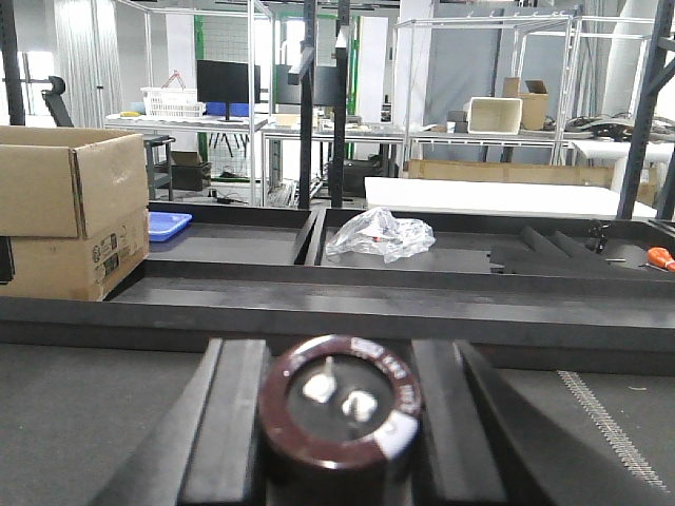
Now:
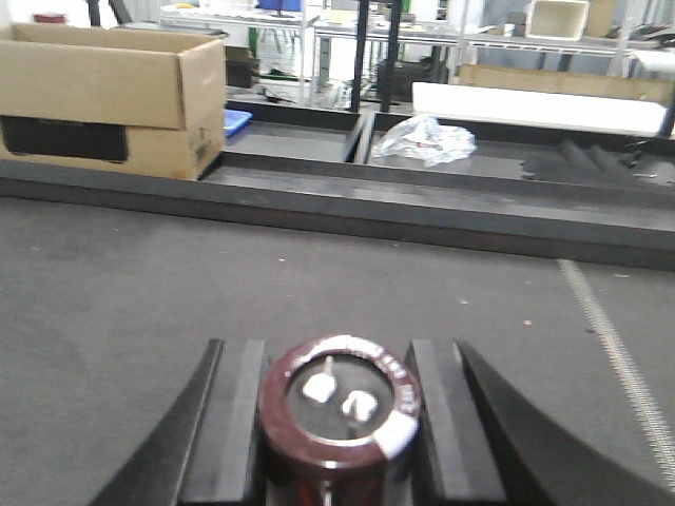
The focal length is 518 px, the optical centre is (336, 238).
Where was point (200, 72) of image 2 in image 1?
[108, 168]
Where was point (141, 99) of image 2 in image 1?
[29, 203]
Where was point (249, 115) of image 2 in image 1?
[189, 217]
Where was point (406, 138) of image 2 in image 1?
[361, 233]
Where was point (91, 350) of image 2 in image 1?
out of view
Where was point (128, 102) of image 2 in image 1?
[11, 208]
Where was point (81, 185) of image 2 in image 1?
out of view
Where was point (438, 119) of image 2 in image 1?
[393, 212]
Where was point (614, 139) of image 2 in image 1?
[576, 224]
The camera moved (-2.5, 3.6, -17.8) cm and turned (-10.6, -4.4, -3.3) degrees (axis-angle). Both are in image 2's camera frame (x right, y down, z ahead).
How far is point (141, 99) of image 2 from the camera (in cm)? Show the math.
Match in image 1: (29, 203)
Lens distortion: small
Corrected for the turn = (29, 203) rotated by (10.6, 4.4, 3.3) degrees = (77, 91)
Parallax in x = 77 - 141 = -64 px
Pixels from centre = 77 - 336 = -259 px
Depth = (focal length · move right - pixels from centre · move ahead) / parallax = (518 · (-2.5) - (-259) · (-17.8)) / (-64) = (-1295 - 4610.2) / (-64) = -5905.2 / (-64) = 92.3 cm
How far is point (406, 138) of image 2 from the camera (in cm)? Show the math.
Match in image 1: (361, 233)
Lens distortion: small
Corrected for the turn = (361, 233) rotated by (10.6, 4.4, 3.3) degrees = (405, 138)
Parallax in x = 405 - 406 = -1 px, too small to triangulate
Estimated depth ≈ 166.1 cm
